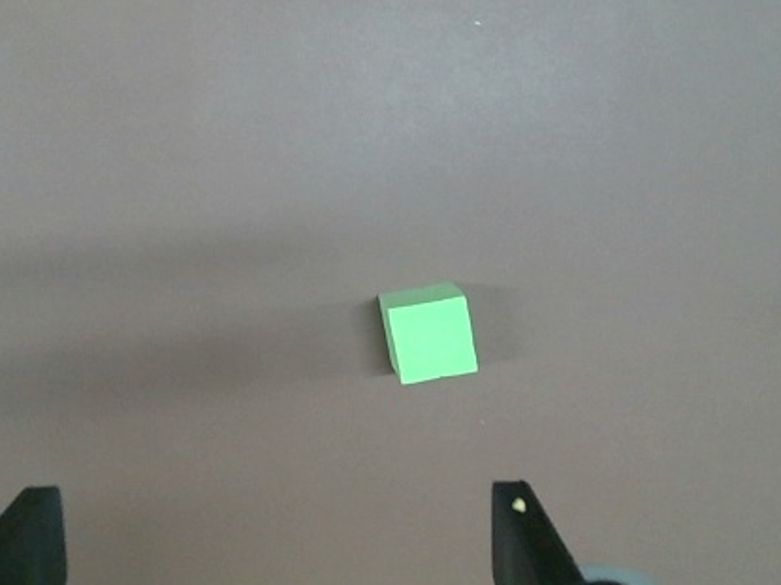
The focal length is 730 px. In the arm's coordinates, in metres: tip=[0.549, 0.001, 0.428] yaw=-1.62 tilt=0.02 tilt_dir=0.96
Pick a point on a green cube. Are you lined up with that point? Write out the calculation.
Green cube: pixel (430, 337)
Spot straight below the gripper: (316, 244)
Error right in the image ≈ 0.084 m
Error up in the image ≈ -0.064 m
Image right, in the arm's axes = (cos(yaw), sin(yaw)) = (cos(-1.62), sin(-1.62)) = (-0.049, -0.999)
Image up, in the arm's axes = (-sin(yaw), cos(yaw)) = (0.999, -0.049)
Move = error right × image right + error up × image up = 0.084 × (-0.049, -0.999) + (-0.064) × (0.999, -0.049) = (-0.068, -0.081) m
Goal = tip + move = (0.549, 0.001) + (-0.068, -0.081) = (0.481, -0.080) m
Length of the move = √((-0.068)² + (-0.081)²) = 0.106 m
Lined up (within 0.02 m)? 0.106 ≥ 0.02, so no
